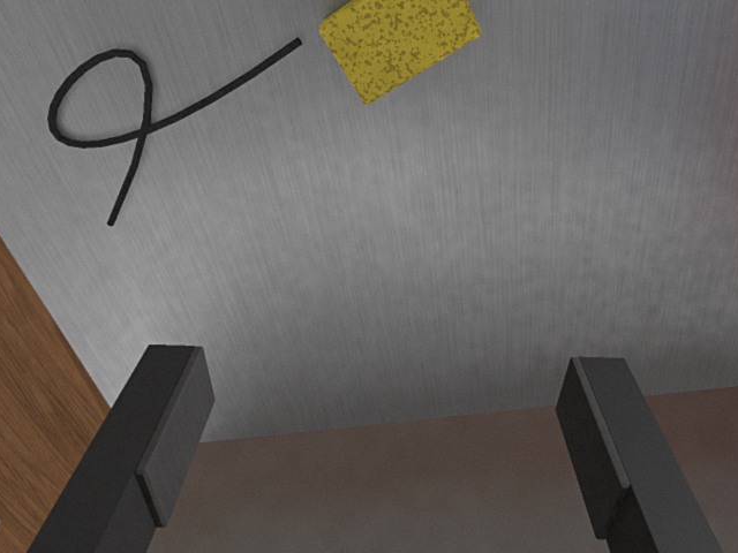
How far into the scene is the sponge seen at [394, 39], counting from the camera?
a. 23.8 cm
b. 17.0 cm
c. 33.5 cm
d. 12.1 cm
c.
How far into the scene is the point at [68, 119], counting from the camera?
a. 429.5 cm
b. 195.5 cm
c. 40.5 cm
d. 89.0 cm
c.
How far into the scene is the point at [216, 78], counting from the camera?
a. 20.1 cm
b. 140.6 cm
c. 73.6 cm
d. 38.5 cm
d.
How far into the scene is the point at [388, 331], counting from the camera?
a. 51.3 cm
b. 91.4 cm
a.
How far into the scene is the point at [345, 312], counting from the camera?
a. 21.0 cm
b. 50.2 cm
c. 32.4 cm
b.
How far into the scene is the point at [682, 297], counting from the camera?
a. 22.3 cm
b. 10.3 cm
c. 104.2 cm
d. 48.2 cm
d.
